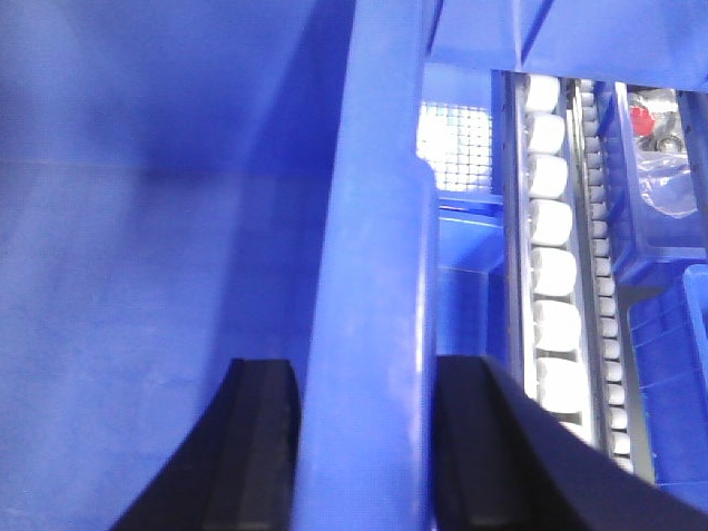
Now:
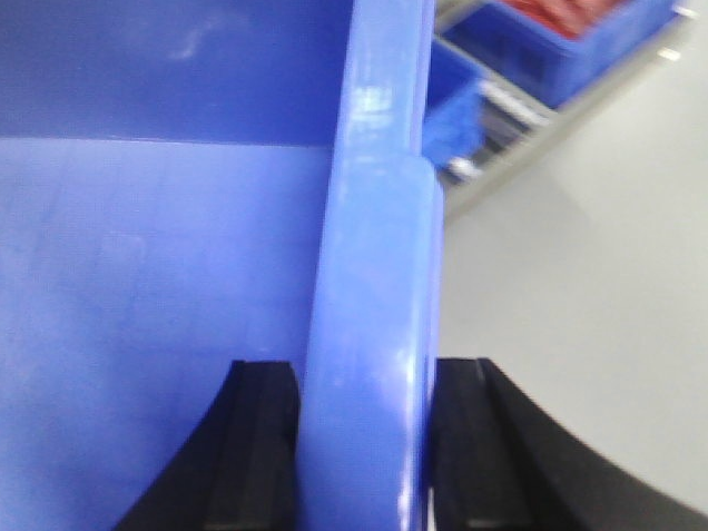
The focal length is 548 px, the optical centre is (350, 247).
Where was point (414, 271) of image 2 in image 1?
moved
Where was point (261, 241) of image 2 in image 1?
[215, 297]
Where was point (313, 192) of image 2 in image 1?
[268, 234]
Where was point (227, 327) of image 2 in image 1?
[182, 395]
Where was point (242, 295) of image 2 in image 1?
[196, 357]
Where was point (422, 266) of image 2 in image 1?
moved
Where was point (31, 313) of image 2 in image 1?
out of view
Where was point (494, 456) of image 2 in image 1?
on the gripper
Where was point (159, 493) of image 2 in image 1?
on the gripper
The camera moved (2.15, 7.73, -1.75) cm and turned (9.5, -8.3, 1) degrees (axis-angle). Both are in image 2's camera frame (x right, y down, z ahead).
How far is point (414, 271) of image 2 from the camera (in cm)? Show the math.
Match in image 1: it moved, so can't triangulate
Depth ≈ 10.4 cm
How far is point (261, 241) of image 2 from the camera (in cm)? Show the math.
Match in image 1: (215, 297)
Lens distortion: small
Without the rotation = (215, 297) rotated by (-9.5, 8.3, -1) degrees = (296, 390)
Parallax in y = 390 - 241 = 149 px
Pixels from centre = 390 - 247 = 143 px
Depth = (focal length · move down - pixels from centre · move ahead) / parallax = (548 · 7.73 - 143 · (-1.75)) / 149 = (4236.04 - (-250.25)) / 149 = 4486.29 / 149 = 30.1 cm
